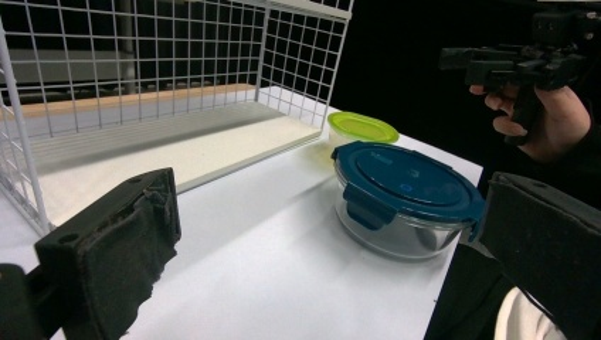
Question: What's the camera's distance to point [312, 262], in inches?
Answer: It's roughly 10.6 inches from the lens.

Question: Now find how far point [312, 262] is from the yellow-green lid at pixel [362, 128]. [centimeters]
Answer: The distance is about 23.8 centimeters.

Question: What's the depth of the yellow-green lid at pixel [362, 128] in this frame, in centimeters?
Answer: Looks like 44.4 centimeters.

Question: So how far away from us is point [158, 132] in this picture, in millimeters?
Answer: About 395 millimeters.

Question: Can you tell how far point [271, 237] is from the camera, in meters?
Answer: The camera is 0.288 meters from point [271, 237].

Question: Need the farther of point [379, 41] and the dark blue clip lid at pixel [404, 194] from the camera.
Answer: Point [379, 41] is further away.

